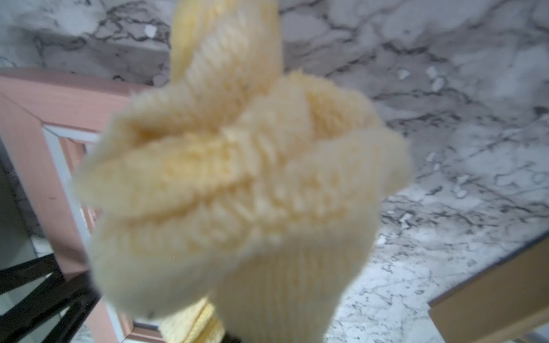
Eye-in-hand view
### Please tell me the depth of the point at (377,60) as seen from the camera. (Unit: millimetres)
~76 mm

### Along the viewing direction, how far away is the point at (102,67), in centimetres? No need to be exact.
~9 cm

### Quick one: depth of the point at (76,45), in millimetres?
~84 mm

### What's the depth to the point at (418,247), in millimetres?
~110 mm

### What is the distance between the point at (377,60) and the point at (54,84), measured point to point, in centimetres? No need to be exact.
~13 cm

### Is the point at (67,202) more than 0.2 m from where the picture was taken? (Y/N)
N

